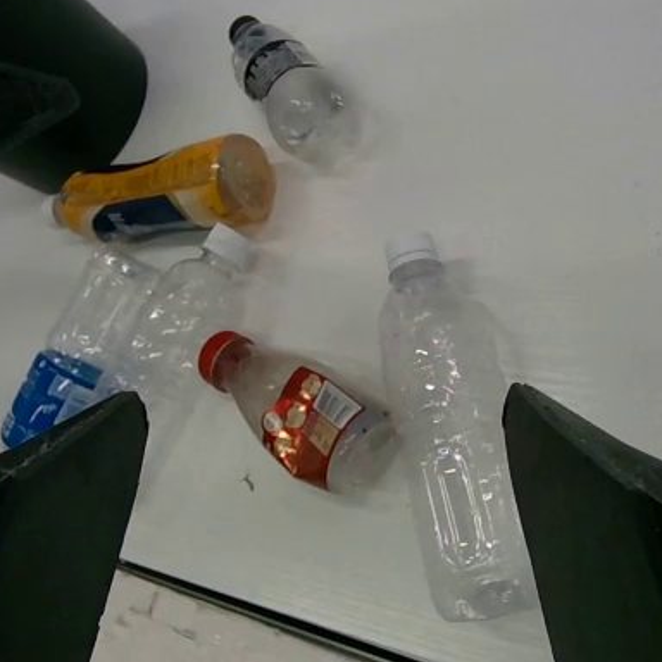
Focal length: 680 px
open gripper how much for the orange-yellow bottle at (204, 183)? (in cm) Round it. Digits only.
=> 5
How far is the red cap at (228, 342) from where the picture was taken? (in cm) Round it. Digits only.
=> 45
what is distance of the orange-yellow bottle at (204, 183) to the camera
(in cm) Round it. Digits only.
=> 47
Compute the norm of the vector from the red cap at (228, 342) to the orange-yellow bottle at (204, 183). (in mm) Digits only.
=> 110
